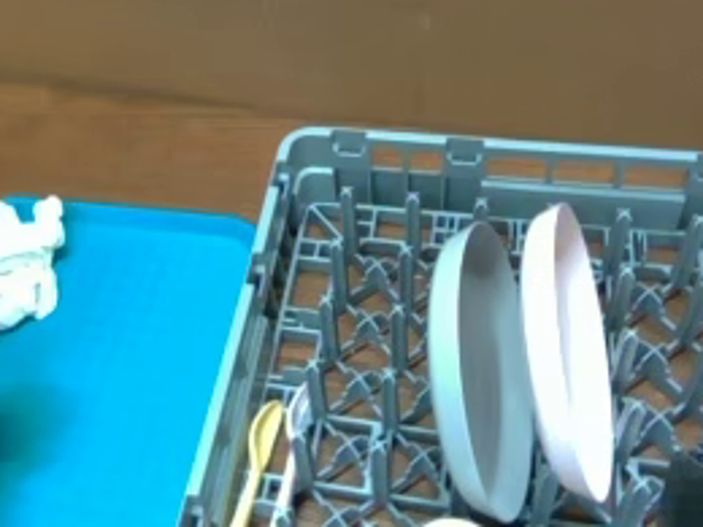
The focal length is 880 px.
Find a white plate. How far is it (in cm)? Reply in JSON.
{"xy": [477, 252], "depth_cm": 55.0}
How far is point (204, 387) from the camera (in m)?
0.70
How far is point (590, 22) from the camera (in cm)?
72.4
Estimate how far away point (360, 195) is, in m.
0.76
